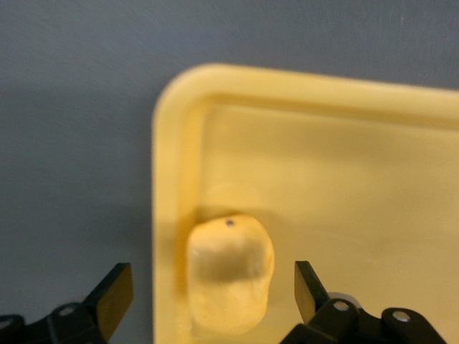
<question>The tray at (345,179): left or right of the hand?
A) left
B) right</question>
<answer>B)</answer>
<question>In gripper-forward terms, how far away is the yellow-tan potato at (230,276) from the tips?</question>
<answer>0.017 m</answer>
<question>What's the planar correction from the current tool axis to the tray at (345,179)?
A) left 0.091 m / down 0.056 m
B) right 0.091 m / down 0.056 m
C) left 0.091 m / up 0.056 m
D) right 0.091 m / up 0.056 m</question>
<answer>D)</answer>
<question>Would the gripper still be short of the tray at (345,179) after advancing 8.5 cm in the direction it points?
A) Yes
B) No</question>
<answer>B)</answer>
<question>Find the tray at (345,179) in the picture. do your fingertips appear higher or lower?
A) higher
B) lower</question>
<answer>B)</answer>
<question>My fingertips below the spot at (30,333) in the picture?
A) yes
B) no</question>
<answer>B)</answer>
